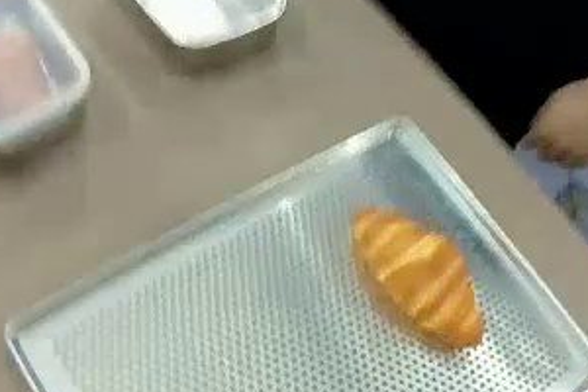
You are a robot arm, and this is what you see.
Compared to 10cm, is the croissant at (412, 265) wider? Reply YES or NO.
Answer: NO
Depth estimate for the perforated metal tray, please. Report lengths in cm. Tell me briefly.
Answer: Somewhere near 54cm.
Determine the length of the croissant at (412, 265). Report lengths in cm. Tell me briefly.
Answer: close to 14cm
How far into the scene is the croissant at (412, 265), counting from the camera, in cm? Answer in a sentence.
Answer: The depth is 56cm.
